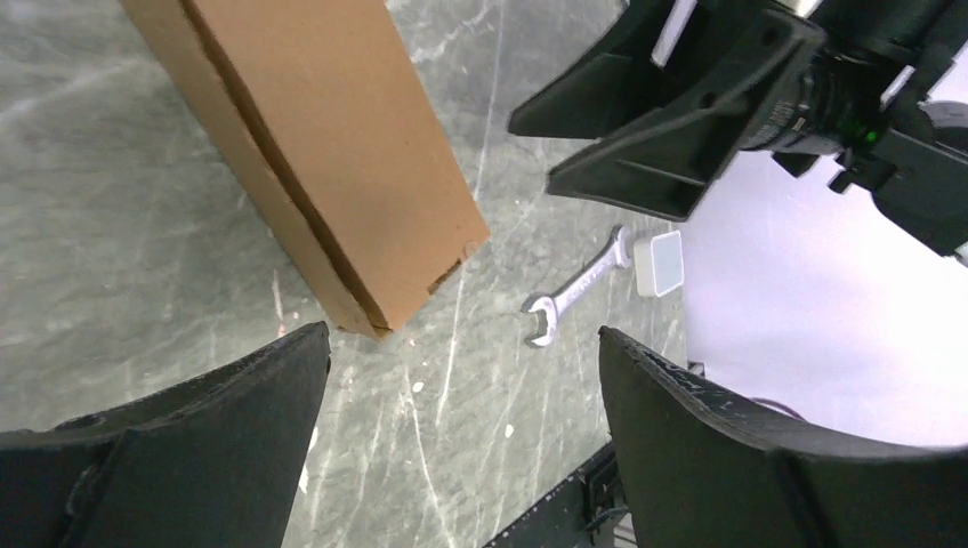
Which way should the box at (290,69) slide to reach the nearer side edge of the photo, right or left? left
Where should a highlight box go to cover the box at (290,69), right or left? left
